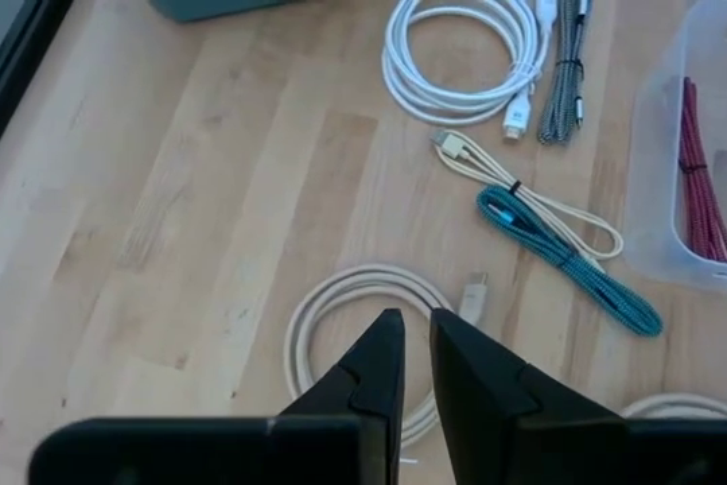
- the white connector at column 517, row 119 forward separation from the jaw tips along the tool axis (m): 0.287
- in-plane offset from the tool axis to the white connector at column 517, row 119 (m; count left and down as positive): -0.112, -0.032
